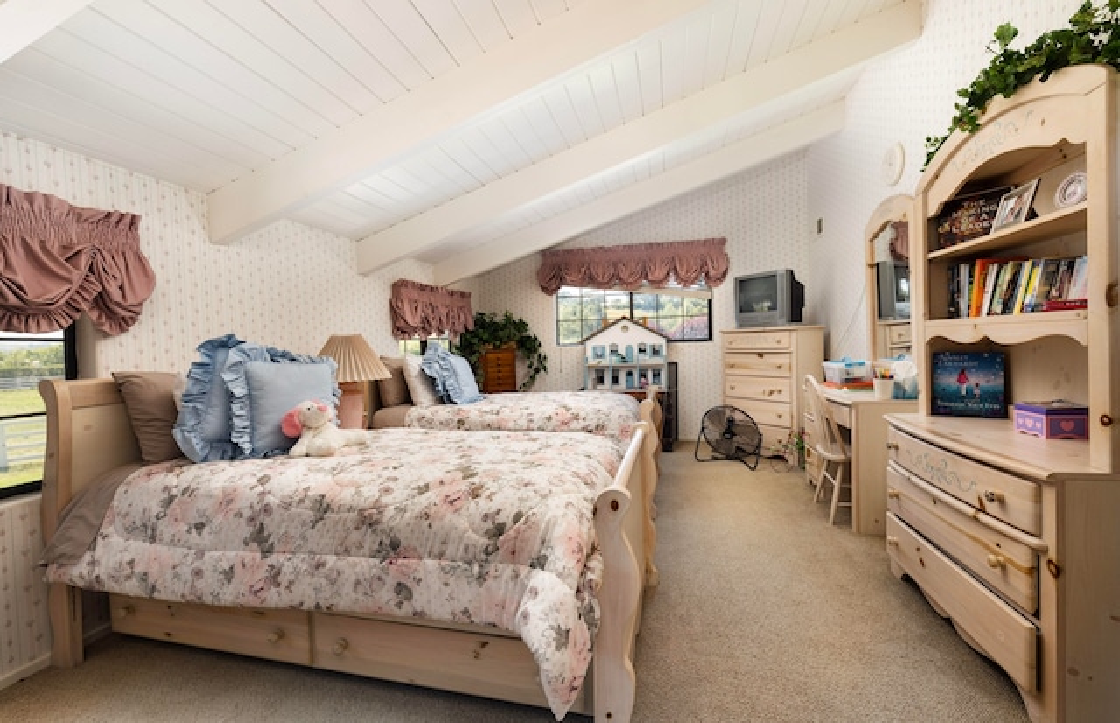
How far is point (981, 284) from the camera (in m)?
1.94
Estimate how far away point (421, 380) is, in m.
3.64
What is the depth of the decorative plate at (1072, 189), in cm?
155.5
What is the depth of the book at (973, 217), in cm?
201.9
